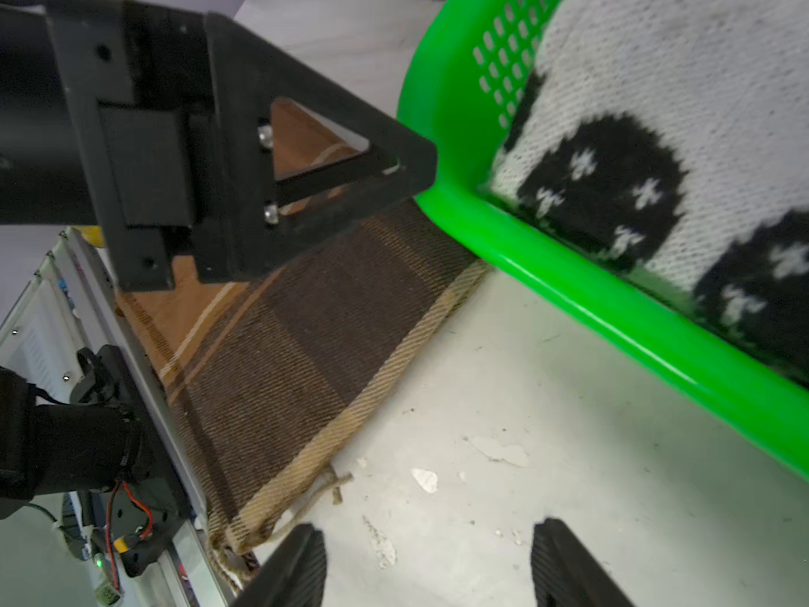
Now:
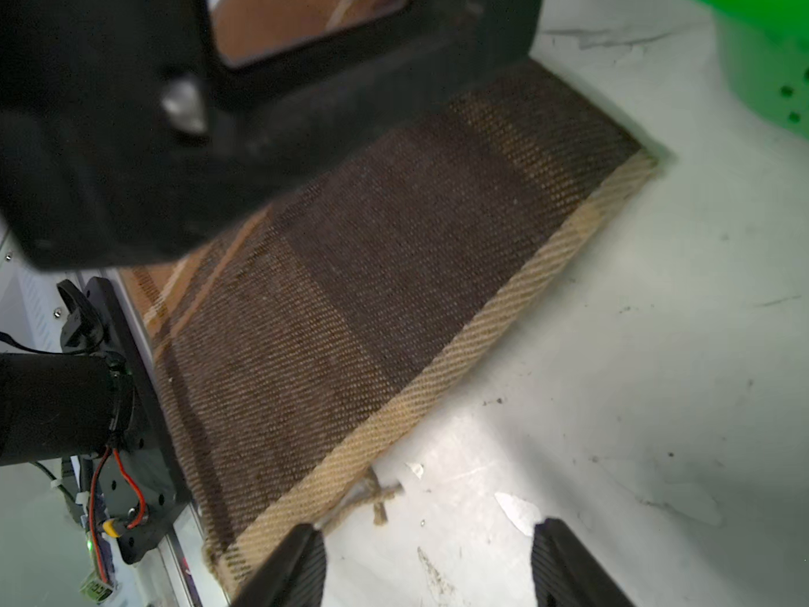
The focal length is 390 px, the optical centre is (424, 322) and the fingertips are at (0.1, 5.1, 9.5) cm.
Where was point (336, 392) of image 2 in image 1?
[307, 409]
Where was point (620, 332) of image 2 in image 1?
[477, 361]
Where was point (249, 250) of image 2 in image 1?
[247, 320]
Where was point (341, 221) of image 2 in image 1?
[310, 300]
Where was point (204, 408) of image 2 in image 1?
[213, 430]
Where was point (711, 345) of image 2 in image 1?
[521, 365]
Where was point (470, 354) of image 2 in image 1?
[390, 378]
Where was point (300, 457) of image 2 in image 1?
[283, 454]
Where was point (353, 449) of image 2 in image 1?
[318, 444]
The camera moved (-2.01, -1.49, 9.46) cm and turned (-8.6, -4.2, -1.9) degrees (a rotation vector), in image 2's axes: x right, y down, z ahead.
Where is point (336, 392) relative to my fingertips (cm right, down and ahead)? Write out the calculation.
Same point in image 1: (307, 409)
Lens distortion: small, but non-square pixels can throw off triangulation
Estimated depth ≈ 15.6 cm
Right of the camera ≈ -3.5 cm
Down from the camera ≈ 2.6 cm
Offset = (right, down, depth) − fingertips = (-3.5, 2.6, 15.6) − (0.1, 5.1, 9.5) = (-3.6, -2.5, 6.1) cm
Between the fingers? no
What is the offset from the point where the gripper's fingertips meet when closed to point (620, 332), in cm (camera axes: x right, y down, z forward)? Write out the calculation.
Same point in image 1: (477, 361)
Lens distortion: small
Without the rotation = (477, 361) rotated by (8.6, 4.2, 1.9) degrees = (506, 305)
Disparity in x = 506 − 620 = -114 px
Pixels from centre = 506 − 424 = 82 px
Depth = (focal length × move right − pixels from centre × move ahead) / disparity = (390 × (-2.01) − 82 × 9.46) / (-114) = (-783.9 − 775.72) / (-114) = -1559.62 / (-114) = 13.7 cm
Right of the camera = (x − centre x) × depth / focal length = (620 − 424) × 13.7 / 390 = 6.9 cm
Down from the camera = (y − centre y) × depth / focal length = (332 − 322) × 13.7 / 390 = 0.4 cm
Offset = (right, down, depth) − fingertips = (6.9, 0.4, 13.7) − (0.1, 5.1, 9.5) = (6.8, -4.7, 4.2) cm
Between the fingers? no
